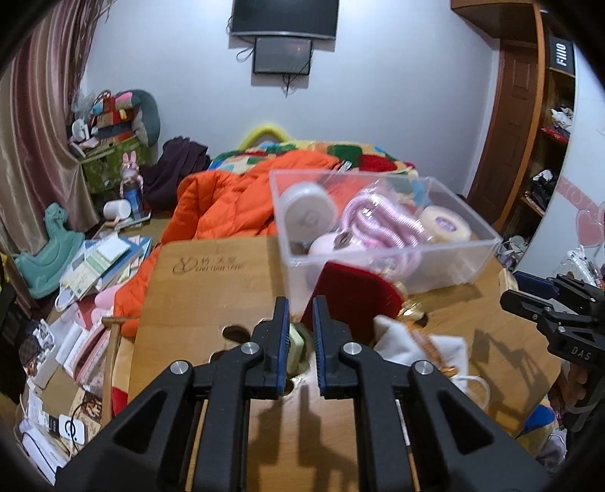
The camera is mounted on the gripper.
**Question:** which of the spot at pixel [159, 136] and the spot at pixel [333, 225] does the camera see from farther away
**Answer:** the spot at pixel [159, 136]

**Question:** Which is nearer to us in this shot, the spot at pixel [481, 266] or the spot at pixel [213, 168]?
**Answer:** the spot at pixel [481, 266]

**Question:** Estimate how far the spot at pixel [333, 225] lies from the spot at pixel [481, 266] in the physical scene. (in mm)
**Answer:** 206 mm

